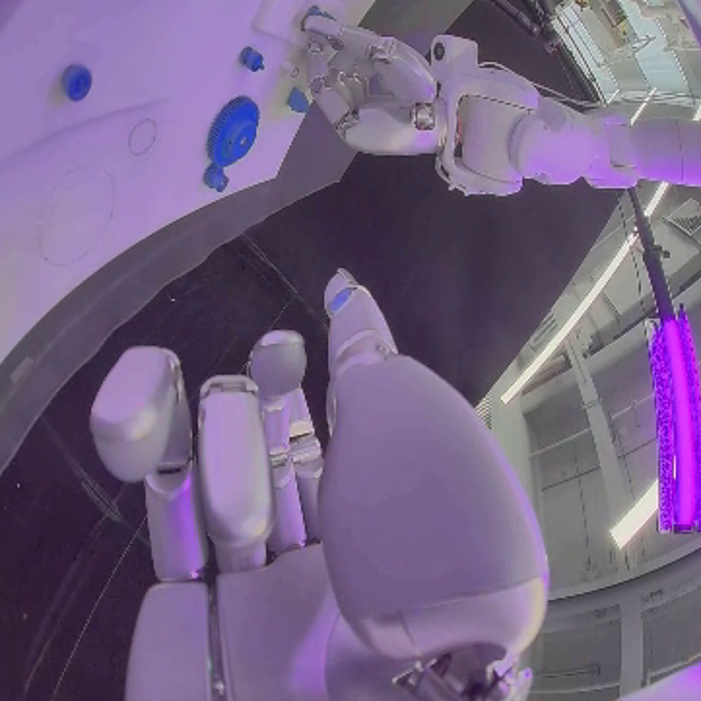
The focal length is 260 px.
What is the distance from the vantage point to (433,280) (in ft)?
3.642

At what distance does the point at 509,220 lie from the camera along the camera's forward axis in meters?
1.001

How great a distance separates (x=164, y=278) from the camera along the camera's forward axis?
27.9cm

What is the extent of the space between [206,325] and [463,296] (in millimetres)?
1040

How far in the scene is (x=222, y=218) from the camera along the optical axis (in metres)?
0.329

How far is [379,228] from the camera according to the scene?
3.400 feet

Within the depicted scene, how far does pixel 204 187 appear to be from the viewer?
237mm

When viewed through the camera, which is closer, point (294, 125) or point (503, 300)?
point (294, 125)

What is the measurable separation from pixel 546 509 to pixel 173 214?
3.112 meters

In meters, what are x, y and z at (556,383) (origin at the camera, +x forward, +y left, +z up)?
(2.545, -2.462, -0.256)

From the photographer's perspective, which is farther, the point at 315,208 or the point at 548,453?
the point at 548,453

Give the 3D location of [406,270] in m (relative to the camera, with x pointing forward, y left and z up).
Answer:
(1.099, -0.241, 0.277)

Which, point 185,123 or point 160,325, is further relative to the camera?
point 160,325

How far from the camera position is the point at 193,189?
0.222m

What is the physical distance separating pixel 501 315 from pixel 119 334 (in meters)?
1.484

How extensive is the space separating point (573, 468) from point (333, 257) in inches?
109.38

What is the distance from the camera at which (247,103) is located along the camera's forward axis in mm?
195
